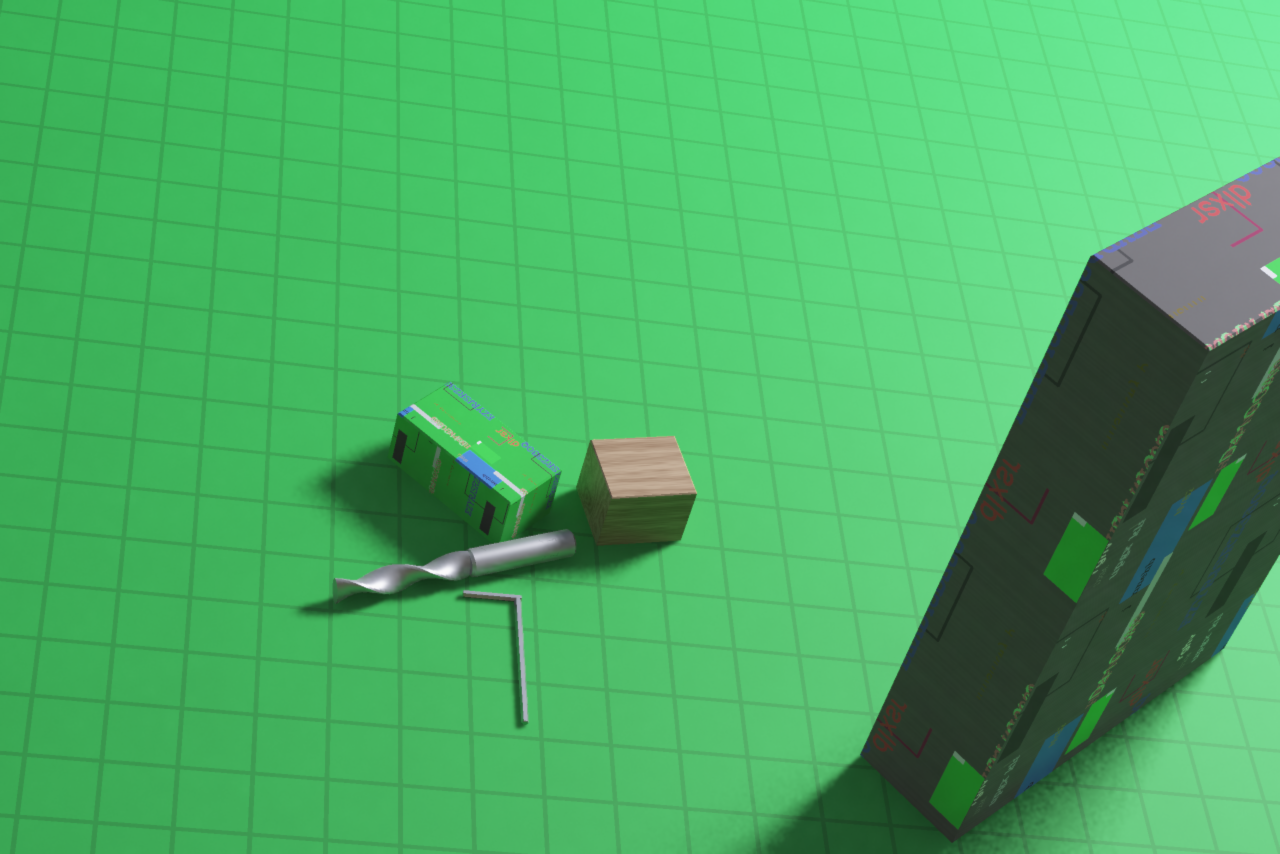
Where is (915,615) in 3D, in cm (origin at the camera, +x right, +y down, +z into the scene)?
(12.2, 8.3, 113.6)

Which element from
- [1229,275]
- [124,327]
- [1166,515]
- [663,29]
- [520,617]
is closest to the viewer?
[1229,275]

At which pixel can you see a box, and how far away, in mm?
(474, 463), 1099 mm

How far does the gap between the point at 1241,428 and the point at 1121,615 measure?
0.097 m

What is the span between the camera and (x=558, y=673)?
3.497 ft

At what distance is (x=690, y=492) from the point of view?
3.653ft

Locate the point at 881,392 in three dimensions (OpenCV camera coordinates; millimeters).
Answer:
(116, -17, 1236)

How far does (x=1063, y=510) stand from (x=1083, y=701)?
0.469 ft

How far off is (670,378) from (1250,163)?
16.70 inches

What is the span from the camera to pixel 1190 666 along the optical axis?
1141 mm

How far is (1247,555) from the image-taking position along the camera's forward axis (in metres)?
1.080

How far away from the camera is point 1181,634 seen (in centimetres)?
109.0

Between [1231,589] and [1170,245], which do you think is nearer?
[1170,245]

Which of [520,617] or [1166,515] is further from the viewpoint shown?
[520,617]

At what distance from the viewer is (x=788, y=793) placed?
41.27 inches

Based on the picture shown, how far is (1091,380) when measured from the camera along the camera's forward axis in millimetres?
900

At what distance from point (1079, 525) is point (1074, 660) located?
86mm

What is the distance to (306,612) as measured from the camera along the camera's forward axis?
1.058 meters
